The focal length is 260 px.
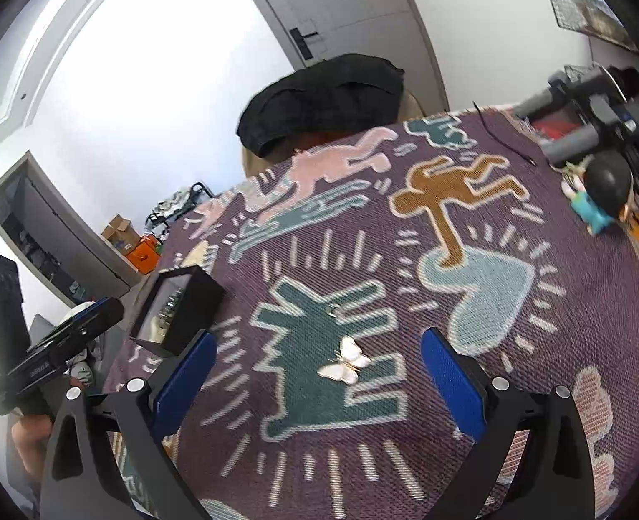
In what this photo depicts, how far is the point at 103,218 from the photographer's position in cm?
196.2

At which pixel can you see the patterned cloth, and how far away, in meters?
(359, 284), 0.256 meters

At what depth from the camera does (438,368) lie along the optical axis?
0.094 metres

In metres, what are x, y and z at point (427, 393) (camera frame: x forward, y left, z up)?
(0.160, -0.081, -0.100)

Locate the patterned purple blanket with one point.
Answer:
(567, 325)

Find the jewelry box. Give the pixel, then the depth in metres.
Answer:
[183, 313], 0.269 metres

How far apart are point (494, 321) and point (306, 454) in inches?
7.29

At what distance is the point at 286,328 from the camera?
10.08 inches

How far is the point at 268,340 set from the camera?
25.6 centimetres

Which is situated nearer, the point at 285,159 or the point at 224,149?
the point at 285,159

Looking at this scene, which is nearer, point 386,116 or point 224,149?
point 386,116

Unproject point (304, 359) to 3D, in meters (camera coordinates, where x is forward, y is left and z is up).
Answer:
(0.224, 0.013, -0.091)

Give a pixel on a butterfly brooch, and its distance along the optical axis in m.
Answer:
(347,360), 0.204 m

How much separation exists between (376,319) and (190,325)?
0.701 ft

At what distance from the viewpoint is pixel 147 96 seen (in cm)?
124.7

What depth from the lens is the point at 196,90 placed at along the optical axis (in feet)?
4.264

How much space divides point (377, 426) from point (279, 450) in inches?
3.44

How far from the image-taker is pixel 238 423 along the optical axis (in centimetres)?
20.3

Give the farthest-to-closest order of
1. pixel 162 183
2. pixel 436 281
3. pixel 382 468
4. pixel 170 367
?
1. pixel 162 183
2. pixel 436 281
3. pixel 382 468
4. pixel 170 367

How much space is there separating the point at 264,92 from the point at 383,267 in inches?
25.96

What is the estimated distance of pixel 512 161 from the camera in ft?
0.855
